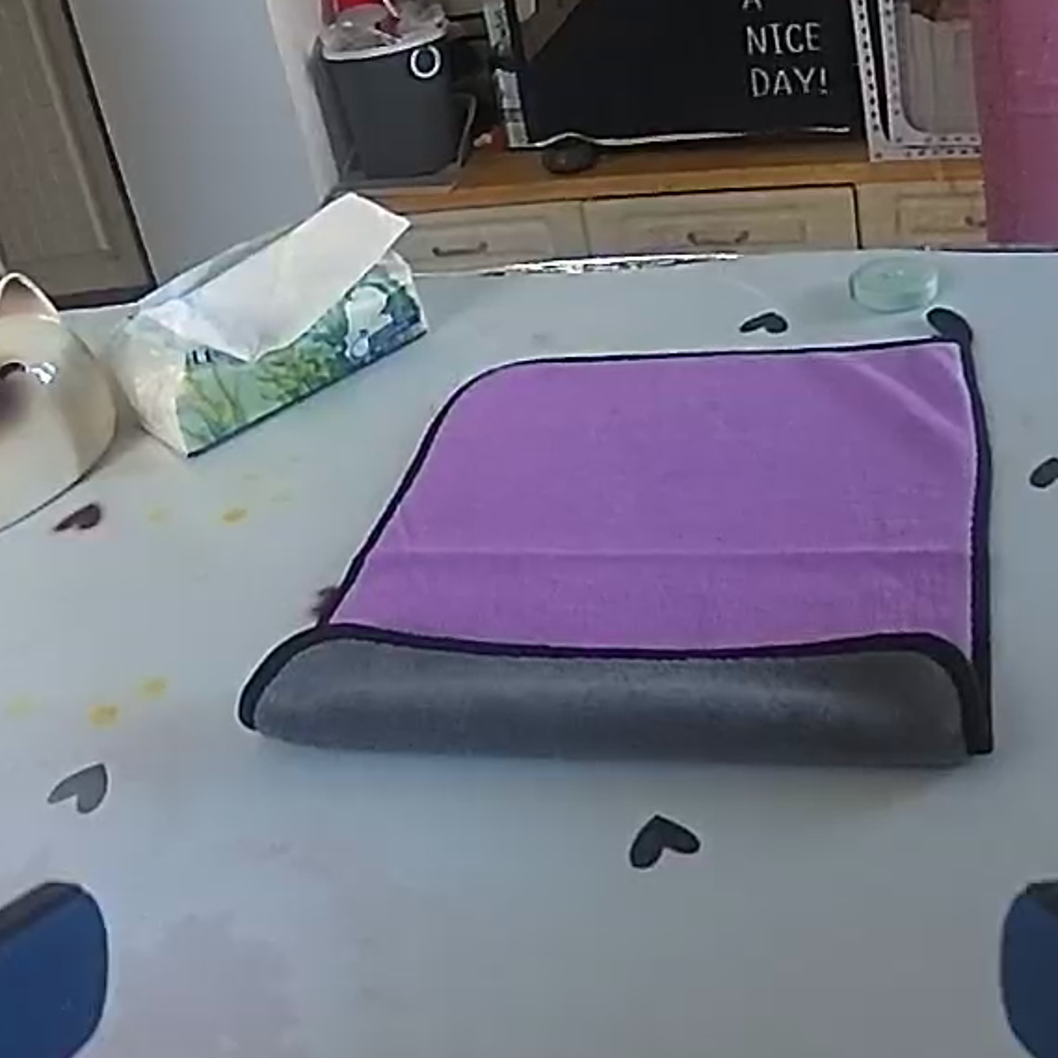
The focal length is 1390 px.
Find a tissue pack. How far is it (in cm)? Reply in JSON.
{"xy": [272, 324], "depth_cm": 78.6}
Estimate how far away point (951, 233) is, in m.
2.27
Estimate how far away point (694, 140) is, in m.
2.38
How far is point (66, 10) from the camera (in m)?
2.42
